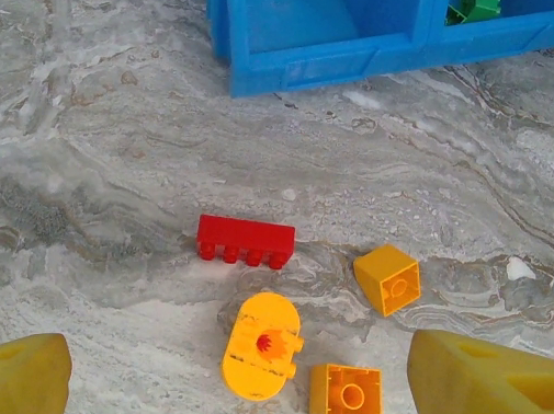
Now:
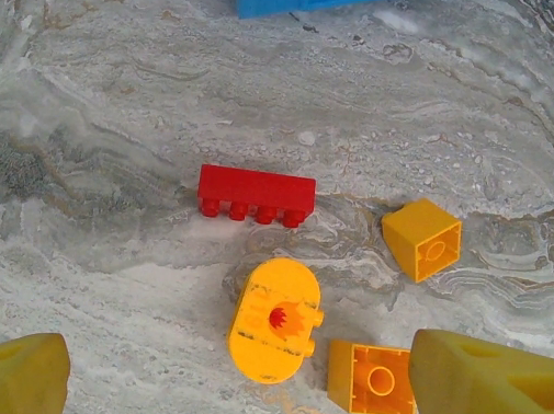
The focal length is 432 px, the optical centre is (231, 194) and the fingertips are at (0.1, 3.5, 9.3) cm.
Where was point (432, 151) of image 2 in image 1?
[395, 205]
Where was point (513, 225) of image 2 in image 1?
[468, 267]
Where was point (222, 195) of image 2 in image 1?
[217, 240]
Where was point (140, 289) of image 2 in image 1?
[146, 322]
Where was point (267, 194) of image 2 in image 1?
[254, 239]
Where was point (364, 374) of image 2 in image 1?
[338, 390]
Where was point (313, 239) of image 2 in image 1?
[295, 279]
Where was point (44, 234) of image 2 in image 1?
[64, 275]
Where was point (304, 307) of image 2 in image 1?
[286, 334]
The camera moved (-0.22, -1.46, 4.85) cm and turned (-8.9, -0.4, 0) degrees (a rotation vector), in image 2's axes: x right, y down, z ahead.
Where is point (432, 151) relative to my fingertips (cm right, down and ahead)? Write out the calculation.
Match in image 1: (395, 205)
Lens distortion: small
With the camera's turn undone = (395, 205) rotated by (8.9, 0.4, 0) degrees = (400, 138)
Disparity in x = 400 - 432 = -32 px
Pixels from centre = 400 - 231 = 169 px
Depth = (focal length * move right - pixels from centre * move ahead) / disparity = (432 * (-0.22) - 169 * 4.85) / (-32) = (-95.04 - 819.65) / (-32) = -914.69 / (-32) = 28.6 cm
Right of the camera = (x - centre x) * depth / focal length = (432 - 231) * 28.6 / 432 = 13.3 cm
Down from the camera = (y - centre y) * depth / focal length = (151 - 194) * 28.6 / 432 = -2.8 cm
Offset = (right, down, depth) - fingertips = (13.3, -2.8, 28.6) - (0.1, 3.5, 9.3) = (13.2, -6.3, 19.3) cm
Between the fingers? no
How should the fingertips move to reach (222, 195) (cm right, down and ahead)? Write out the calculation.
Match in image 1: (217, 240)
Lens distortion: small
With the camera's turn undone = (217, 240) rotated by (8.9, 0.4, 0) degrees = (220, 173)
Disparity in y = 173 - 195 = -22 px
Pixels from centre = 173 - 194 = -21 px
Depth = (focal length * move down - pixels from centre * move ahead) / disparity = (432 * (-1.46) - (-21) * 4.85) / (-22) = (-630.72 - (-101.85)) / (-22) = -528.87 / (-22) = 24.0 cm
Right of the camera = (x - centre x) * depth / focal length = (222 - 231) * 24.0 / 432 = -0.5 cm
Down from the camera = (y - centre y) * depth / focal length = (195 - 194) * 24.0 / 432 = 0.1 cm
Offset = (right, down, depth) - fingertips = (-0.5, 0.1, 24.0) - (0.1, 3.5, 9.3) = (-0.6, -3.4, 14.7) cm
Between the fingers? no
